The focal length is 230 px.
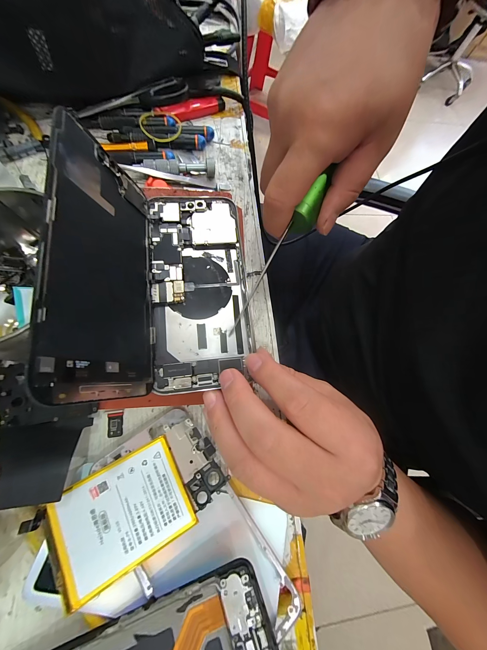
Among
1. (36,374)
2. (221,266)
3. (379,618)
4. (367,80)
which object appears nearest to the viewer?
(36,374)

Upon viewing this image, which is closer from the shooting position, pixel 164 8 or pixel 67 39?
pixel 67 39

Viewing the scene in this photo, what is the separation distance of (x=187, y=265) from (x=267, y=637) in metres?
0.238

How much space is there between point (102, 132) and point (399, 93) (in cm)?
29.4

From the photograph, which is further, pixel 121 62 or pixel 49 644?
pixel 121 62

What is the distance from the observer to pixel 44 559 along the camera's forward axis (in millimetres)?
139

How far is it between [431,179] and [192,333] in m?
0.294

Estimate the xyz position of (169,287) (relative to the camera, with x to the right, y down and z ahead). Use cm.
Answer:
(-5.6, -2.9, 17.8)

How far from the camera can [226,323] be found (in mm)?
180

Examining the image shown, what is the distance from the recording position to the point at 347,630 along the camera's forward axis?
2.505 ft

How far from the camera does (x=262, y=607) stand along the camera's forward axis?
0.137m

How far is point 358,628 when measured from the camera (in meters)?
0.770

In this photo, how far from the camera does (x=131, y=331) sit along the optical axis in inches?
5.70

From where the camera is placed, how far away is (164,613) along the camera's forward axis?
136 mm

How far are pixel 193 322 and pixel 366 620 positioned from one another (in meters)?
1.246

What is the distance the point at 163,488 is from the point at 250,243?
22.4 centimetres

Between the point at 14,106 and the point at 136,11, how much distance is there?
0.539 feet

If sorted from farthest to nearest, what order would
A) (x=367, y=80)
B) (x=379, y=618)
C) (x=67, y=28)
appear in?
(x=379, y=618) > (x=67, y=28) > (x=367, y=80)

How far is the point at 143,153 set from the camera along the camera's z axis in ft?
0.833

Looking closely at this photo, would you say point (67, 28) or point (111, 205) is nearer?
point (111, 205)

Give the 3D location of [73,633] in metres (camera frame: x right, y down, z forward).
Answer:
(-0.099, 0.180, 0.137)

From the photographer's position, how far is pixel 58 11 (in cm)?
21.0

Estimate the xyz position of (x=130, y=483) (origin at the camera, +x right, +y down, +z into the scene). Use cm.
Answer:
(-7.5, 10.6, 15.6)
